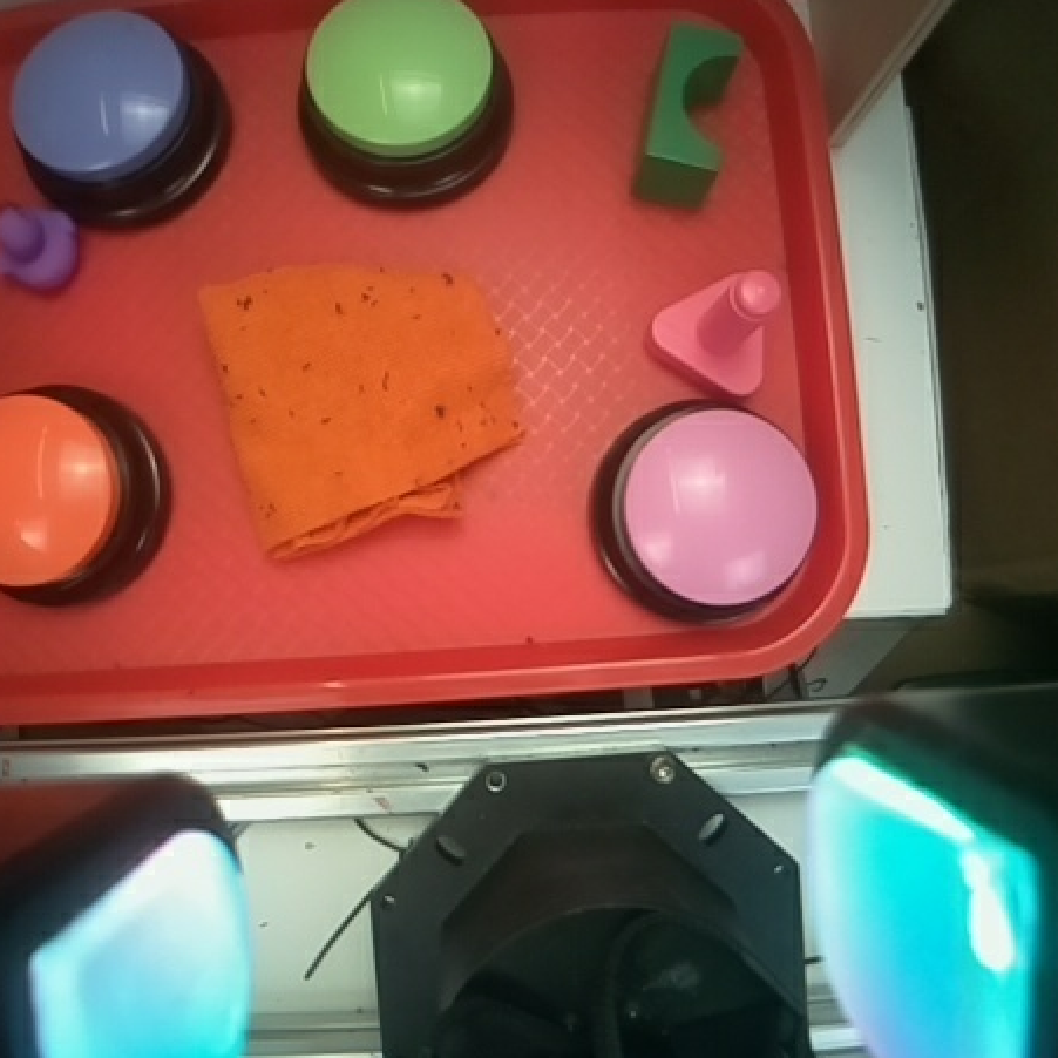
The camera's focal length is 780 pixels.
How far back from the lens is the orange button?
a: 526 mm
b: 259 mm
c: 128 mm
b: 259 mm
Set the gripper width for the cloth: how wide is it?
a: 111 mm
b: 363 mm
c: 201 mm
a: 111 mm
Need depth of the cloth from the camera.
a: 1371 mm
b: 635 mm
c: 294 mm
c: 294 mm
